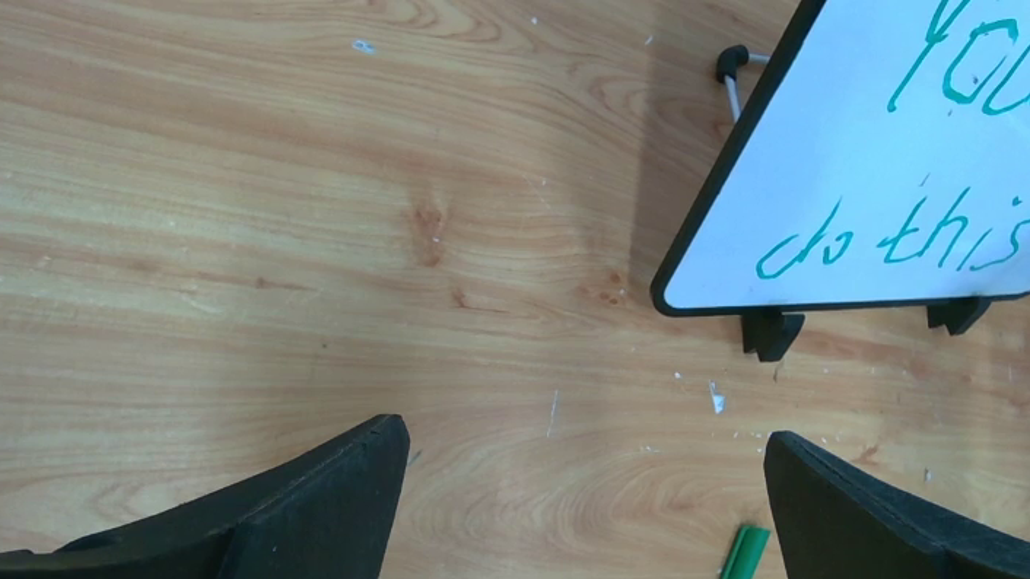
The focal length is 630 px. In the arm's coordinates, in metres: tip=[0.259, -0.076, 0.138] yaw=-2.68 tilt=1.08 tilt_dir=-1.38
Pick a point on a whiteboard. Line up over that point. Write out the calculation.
Whiteboard: at (963, 130)
Going straight down, the gripper lands at: (449, 436)
Gap right in the image ≈ 0.174 m
Gap up in the image ≈ 0.126 m
Image right, in the arm's axes = (cos(yaw), sin(yaw)) = (cos(-2.68), sin(-2.68)) = (-0.895, -0.445)
Image up, in the arm's axes = (-sin(yaw), cos(yaw)) = (0.445, -0.895)
Move = gap right · image right + gap up · image up = 0.174 · (-0.895, -0.445) + 0.126 · (0.445, -0.895) = (-0.100, -0.190) m
Goal = tip + move = (0.259, -0.076) + (-0.100, -0.190) = (0.159, -0.266) m
Length of the move = √((-0.100)² + (-0.190)²) = 0.215 m
Lined up to begin with (within 0.02 m)? 0.215 ≥ 0.02, so no
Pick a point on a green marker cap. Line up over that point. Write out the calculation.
Green marker cap: at (753, 535)
Going straight down, the gripper lands at: (449, 436)
Gap right in the image ≈ 0.158 m
Gap up in the image ≈ -0.048 m
Image right, in the arm's axes = (cos(yaw), sin(yaw)) = (cos(-2.68), sin(-2.68)) = (-0.895, -0.445)
Image up, in the arm's axes = (-sin(yaw), cos(yaw)) = (0.445, -0.895)
Move = gap right · image right + gap up · image up = 0.158 · (-0.895, -0.445) + (-0.048) · (0.445, -0.895) = (-0.163, -0.027) m
Goal = tip + move = (0.259, -0.076) + (-0.163, -0.027) = (0.096, -0.103) m
Length of the move = √((-0.163)² + (-0.027)²) = 0.165 m
Lined up to begin with (within 0.02 m)? 0.165 ≥ 0.02, so no
